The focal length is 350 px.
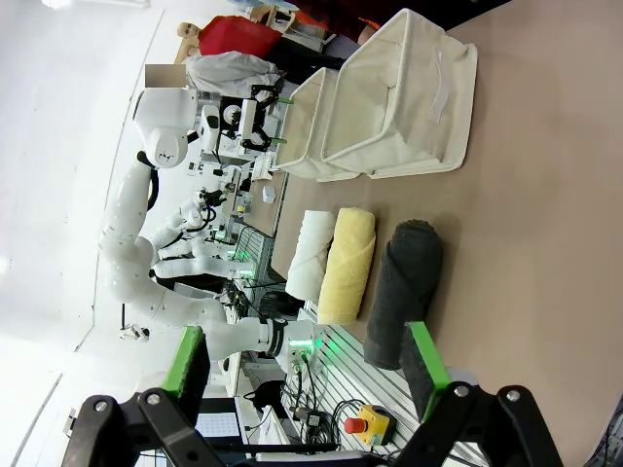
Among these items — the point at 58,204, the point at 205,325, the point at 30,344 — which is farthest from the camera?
the point at 58,204

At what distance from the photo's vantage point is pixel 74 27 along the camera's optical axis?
11.546 feet

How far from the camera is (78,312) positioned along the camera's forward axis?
4172 mm

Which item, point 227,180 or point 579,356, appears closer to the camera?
point 579,356

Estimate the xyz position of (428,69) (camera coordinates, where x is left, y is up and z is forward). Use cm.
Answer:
(-16.9, 24.7, 44.9)

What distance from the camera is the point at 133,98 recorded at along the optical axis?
4.100 meters

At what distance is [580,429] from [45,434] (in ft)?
11.225

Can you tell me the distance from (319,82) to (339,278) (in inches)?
17.88

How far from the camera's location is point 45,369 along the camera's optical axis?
2927mm

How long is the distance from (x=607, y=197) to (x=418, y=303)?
28.2 cm

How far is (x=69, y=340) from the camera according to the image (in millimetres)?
3732

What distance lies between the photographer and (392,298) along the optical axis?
464mm

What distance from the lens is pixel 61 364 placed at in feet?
10.344

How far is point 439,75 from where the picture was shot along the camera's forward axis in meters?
0.460

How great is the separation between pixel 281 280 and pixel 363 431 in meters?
1.579

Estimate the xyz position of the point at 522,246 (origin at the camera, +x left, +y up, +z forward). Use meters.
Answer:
(-0.241, -0.007, 0.355)

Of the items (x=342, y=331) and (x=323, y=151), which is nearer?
(x=323, y=151)

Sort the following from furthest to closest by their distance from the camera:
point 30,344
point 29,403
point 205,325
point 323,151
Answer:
point 30,344 > point 29,403 > point 205,325 > point 323,151

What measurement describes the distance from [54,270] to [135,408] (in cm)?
528.7

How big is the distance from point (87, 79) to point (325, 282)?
16.296ft

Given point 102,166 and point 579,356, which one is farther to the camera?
point 102,166

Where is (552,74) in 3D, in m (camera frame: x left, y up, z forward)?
(-0.295, 0.204, 0.326)

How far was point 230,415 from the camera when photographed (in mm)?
1289
